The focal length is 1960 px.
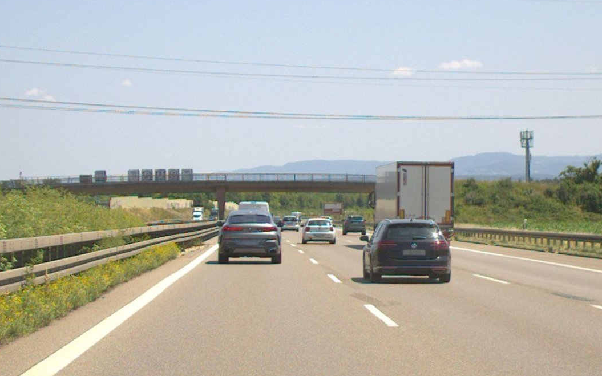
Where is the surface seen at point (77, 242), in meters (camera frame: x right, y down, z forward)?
(-4.32, 1.06, 37.81)

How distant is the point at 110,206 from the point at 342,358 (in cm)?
2576

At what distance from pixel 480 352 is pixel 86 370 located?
4857 millimetres

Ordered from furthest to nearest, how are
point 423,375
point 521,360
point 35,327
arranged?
point 35,327
point 521,360
point 423,375

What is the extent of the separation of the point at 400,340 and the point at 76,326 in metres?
4.55

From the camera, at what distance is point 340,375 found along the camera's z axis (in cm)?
1827

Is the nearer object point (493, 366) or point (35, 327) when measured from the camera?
point (493, 366)

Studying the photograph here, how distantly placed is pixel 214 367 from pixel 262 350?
242cm

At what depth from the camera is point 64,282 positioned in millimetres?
28957

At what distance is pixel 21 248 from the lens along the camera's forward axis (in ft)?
91.2

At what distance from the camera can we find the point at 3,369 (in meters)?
18.4

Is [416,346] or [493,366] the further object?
[416,346]

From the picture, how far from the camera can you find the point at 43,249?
32144mm

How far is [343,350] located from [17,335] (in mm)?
3583

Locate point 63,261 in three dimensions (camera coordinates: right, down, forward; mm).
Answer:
(-3796, 1158, 31211)

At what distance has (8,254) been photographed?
27.7m

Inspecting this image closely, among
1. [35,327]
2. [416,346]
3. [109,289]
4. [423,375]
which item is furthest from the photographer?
[109,289]

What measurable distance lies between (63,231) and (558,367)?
726 inches

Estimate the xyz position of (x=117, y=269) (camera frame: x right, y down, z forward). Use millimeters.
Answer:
(-3580, 1563, 37994)

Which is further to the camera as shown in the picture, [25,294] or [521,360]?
[25,294]

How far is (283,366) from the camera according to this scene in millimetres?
19053

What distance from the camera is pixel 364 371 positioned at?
18.5 meters

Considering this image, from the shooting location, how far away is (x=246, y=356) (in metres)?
20.4
